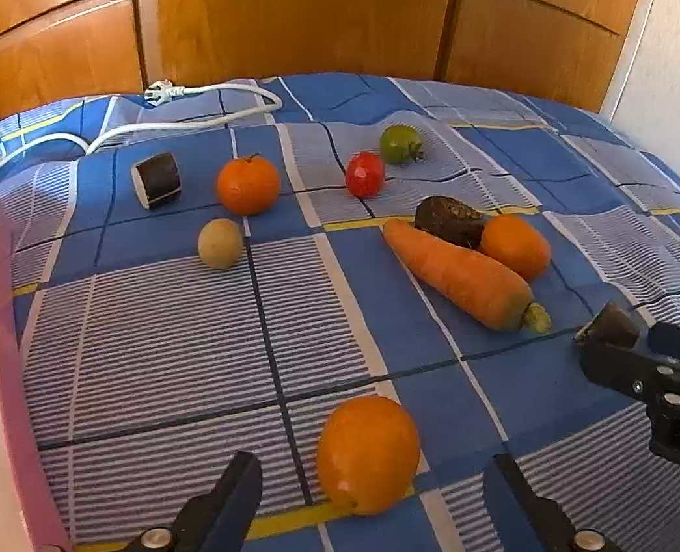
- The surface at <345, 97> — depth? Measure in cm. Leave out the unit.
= 39.4
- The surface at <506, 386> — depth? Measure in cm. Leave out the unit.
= 15.5
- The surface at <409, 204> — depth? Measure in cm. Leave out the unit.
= 26.0
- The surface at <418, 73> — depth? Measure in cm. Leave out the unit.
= 50.6
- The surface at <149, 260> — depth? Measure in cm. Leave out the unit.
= 20.7
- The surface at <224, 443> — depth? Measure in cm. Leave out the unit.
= 13.1
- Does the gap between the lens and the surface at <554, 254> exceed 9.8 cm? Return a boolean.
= true
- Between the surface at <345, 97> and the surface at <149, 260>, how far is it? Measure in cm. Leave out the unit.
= 27.9
